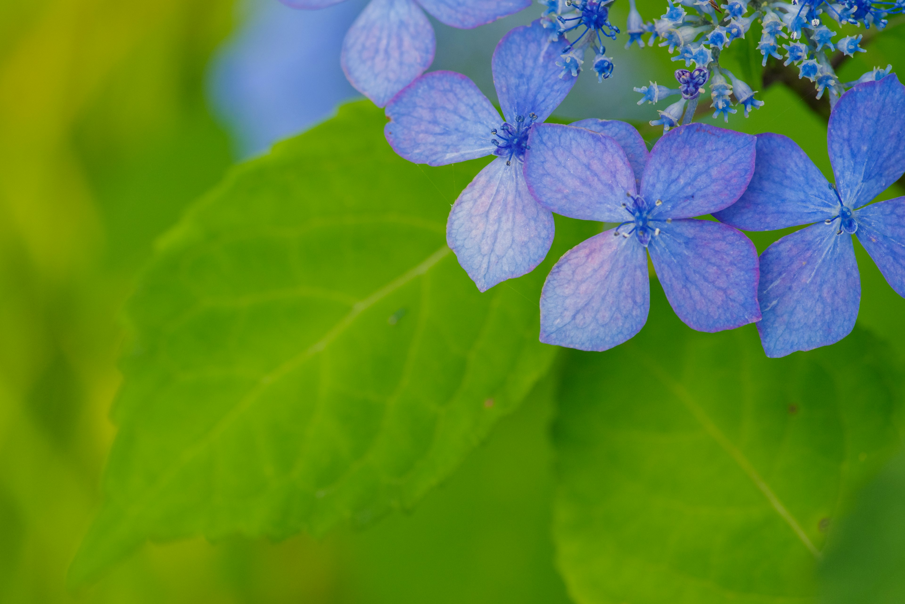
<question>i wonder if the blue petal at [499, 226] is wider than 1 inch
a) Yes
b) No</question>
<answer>b</answer>
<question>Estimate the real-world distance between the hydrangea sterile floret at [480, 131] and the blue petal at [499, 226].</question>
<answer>0.5 inches</answer>
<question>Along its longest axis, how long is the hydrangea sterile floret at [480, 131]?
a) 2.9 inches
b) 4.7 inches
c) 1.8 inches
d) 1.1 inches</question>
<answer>d</answer>
